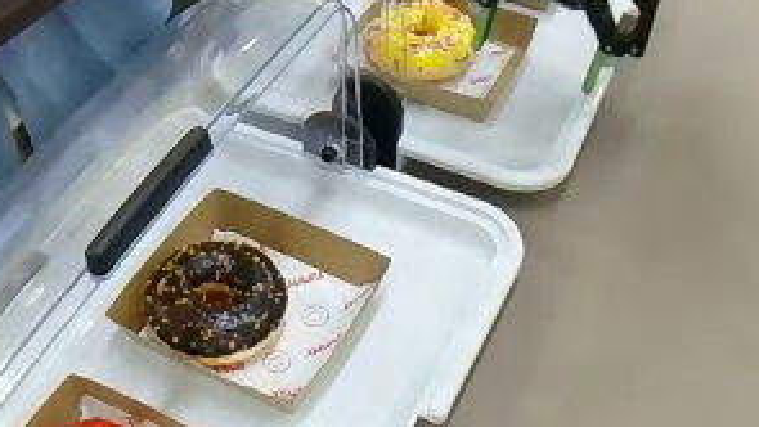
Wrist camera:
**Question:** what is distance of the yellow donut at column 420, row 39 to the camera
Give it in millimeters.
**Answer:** 754mm.

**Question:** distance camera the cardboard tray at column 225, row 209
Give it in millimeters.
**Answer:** 638mm.

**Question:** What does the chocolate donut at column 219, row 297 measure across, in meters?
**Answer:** 0.089m.

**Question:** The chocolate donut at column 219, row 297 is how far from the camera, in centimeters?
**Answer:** 58.9cm.

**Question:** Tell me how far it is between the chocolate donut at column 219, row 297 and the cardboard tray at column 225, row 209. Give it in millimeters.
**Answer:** 80mm.

